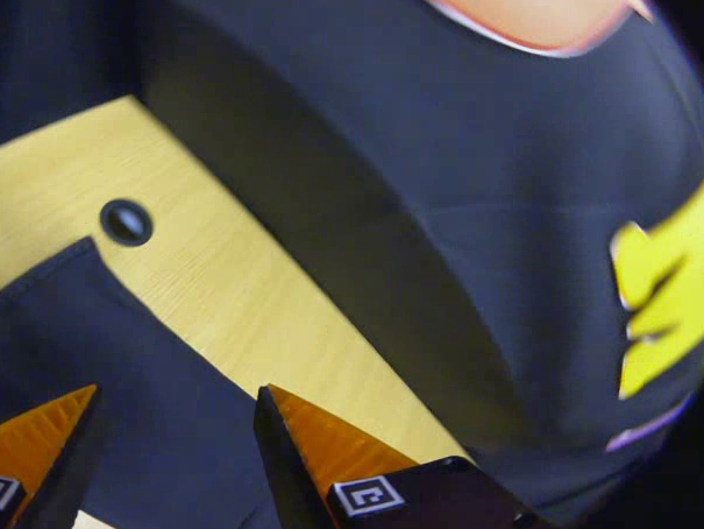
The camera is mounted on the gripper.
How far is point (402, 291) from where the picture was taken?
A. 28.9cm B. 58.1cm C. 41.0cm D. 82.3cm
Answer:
C
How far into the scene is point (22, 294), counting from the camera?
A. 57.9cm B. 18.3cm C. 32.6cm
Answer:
B
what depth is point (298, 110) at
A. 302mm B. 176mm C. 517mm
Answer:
A
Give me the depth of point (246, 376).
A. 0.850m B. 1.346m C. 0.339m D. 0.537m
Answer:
C
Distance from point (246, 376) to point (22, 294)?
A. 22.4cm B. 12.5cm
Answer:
A
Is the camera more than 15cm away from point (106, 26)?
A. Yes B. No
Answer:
A
